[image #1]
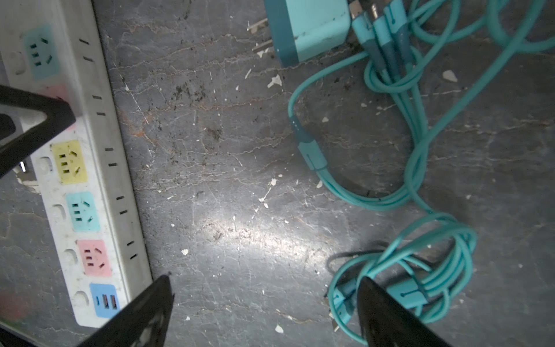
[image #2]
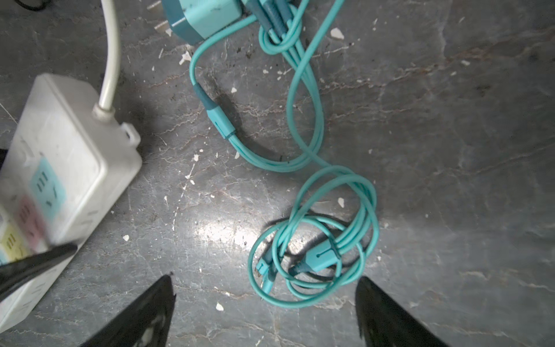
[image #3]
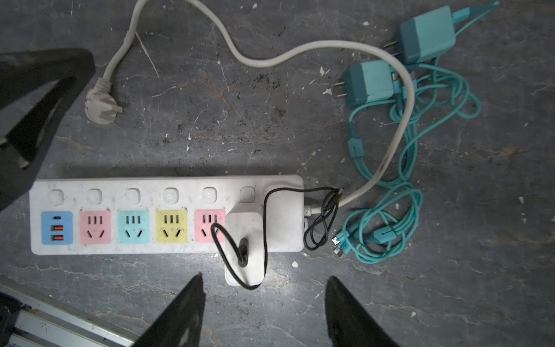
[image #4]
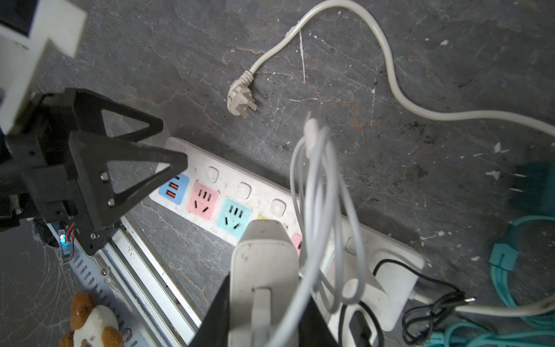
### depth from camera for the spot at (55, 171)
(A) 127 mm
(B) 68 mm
A

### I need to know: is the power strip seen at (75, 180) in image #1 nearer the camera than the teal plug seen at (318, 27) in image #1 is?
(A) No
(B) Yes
A

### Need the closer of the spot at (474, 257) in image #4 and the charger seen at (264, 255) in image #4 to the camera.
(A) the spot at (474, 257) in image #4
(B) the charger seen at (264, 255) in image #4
B

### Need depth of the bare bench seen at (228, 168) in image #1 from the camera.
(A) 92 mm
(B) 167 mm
B

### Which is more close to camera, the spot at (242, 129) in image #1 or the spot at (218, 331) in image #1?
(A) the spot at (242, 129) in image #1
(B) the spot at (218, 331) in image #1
A

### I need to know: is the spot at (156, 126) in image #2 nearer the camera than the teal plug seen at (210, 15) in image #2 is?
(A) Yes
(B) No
B

